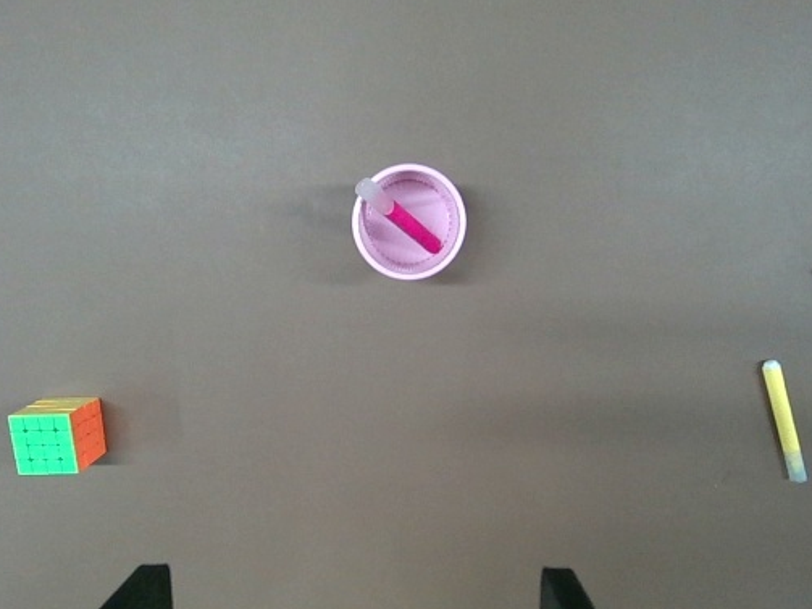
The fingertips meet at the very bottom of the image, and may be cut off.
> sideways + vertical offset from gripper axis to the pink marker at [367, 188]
You'd move 1.1 centimetres left and 17.1 centimetres up.
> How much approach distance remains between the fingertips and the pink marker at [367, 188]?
32.8 centimetres or so.
